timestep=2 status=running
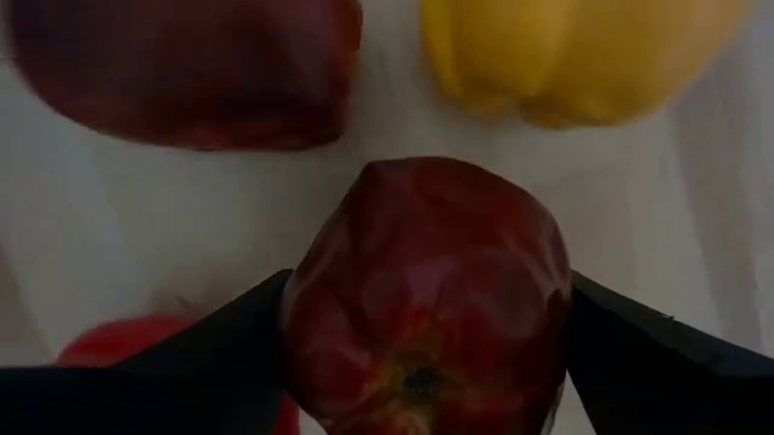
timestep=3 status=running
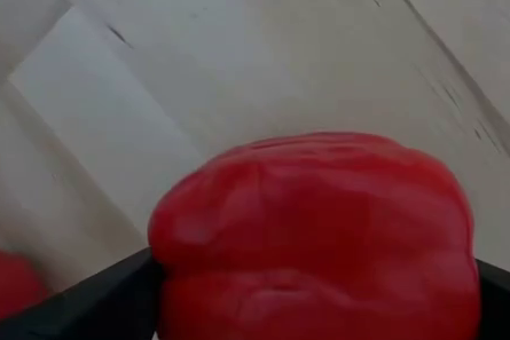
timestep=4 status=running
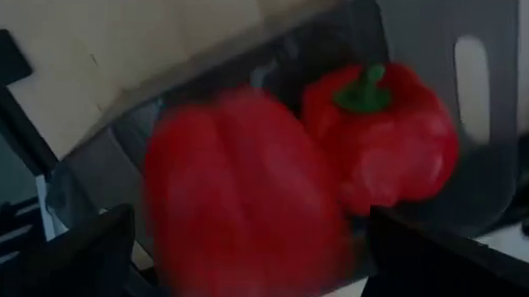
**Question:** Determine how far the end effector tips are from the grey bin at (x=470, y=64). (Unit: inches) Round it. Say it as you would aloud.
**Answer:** eight inches

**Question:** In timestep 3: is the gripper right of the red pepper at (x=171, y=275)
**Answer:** yes

